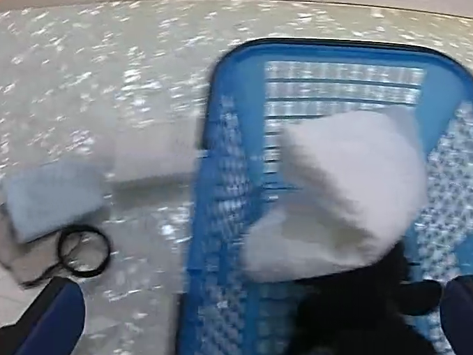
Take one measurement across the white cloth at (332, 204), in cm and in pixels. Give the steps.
Real span: about 8.6 cm
Edge pixels: (319, 118), (342, 270)
Span in the image = sqrt((342 - 319)^2 + (270 - 118)^2) = 154 px
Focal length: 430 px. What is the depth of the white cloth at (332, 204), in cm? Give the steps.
Distance from the camera = focal length * real span / span in the image = 430 * 8.6 / 154 = 24.0 cm
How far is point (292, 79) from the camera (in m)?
0.288
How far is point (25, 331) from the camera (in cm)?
7.4
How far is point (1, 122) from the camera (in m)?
0.411
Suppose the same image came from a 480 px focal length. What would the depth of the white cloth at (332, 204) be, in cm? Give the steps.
Distance from the camera = focal length * real span / span in the image = 480 * 8.6 / 154 = 26.8 cm
